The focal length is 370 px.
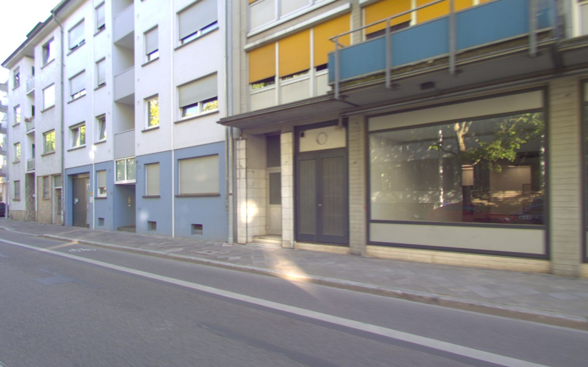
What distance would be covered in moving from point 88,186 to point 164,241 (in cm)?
927

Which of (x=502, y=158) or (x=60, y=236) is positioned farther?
(x=502, y=158)

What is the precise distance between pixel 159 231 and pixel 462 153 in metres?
12.8

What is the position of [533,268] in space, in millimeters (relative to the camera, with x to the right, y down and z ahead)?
(4362, 1530, 7036)

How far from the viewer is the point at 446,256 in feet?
25.9

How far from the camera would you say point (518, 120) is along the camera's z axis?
7.96m

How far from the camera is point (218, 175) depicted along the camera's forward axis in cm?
1247

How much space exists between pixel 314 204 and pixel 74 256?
24.1 feet

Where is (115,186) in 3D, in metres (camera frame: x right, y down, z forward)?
(-8.65, 0.17, 17.24)

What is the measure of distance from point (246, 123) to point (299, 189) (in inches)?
95.1

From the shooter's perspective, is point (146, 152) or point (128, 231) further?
point (128, 231)

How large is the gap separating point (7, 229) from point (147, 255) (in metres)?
16.7

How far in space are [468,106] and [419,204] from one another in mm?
4480

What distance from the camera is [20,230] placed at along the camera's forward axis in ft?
69.1

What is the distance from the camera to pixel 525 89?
7.26 meters

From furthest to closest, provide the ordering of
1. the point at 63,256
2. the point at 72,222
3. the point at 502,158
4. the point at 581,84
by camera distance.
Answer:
1. the point at 72,222
2. the point at 502,158
3. the point at 63,256
4. the point at 581,84

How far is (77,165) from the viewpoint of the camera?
1988cm

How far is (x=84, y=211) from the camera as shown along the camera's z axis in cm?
1981

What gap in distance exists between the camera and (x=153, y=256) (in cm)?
1051

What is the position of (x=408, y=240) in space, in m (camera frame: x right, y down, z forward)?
(2.55, 1.25, 8.44)

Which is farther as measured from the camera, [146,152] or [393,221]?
[146,152]

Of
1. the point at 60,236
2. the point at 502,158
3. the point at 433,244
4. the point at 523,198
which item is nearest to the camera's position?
the point at 433,244

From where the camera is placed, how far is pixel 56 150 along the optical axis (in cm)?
2183
